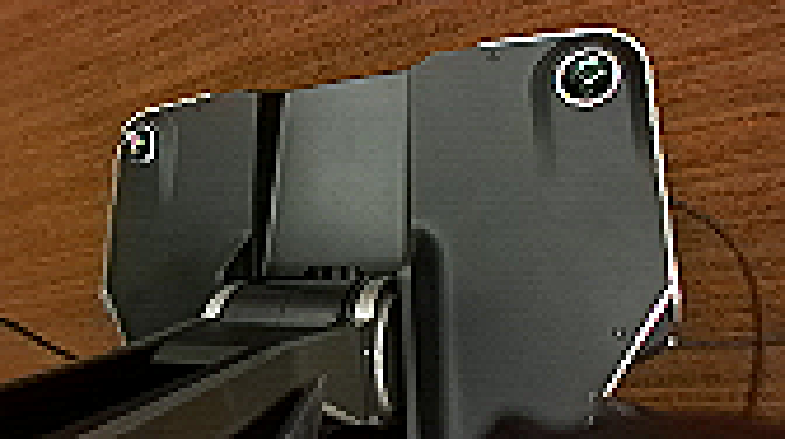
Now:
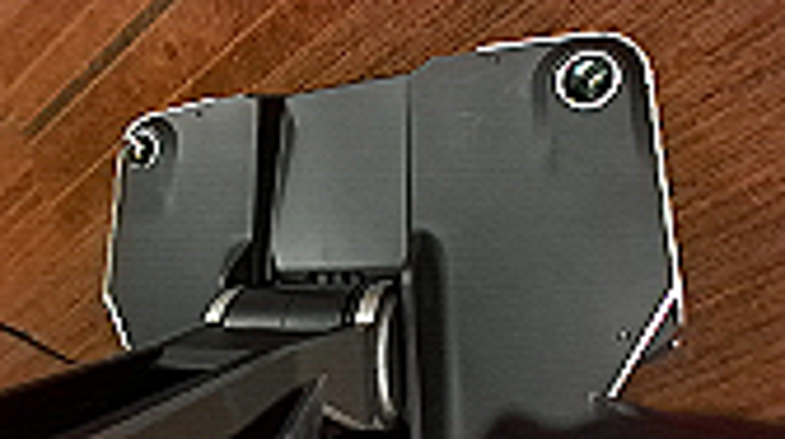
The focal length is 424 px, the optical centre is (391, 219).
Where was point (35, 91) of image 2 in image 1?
out of view
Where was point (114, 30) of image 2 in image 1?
out of view
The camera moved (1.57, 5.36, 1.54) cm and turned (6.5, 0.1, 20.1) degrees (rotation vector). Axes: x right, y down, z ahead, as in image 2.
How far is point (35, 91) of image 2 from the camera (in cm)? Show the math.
Same point in image 1: out of view, so can't triangulate
Estimated depth ≈ 99.4 cm
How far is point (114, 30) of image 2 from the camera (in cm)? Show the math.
Same point in image 1: out of view, so can't triangulate
Estimated depth ≈ 91.5 cm
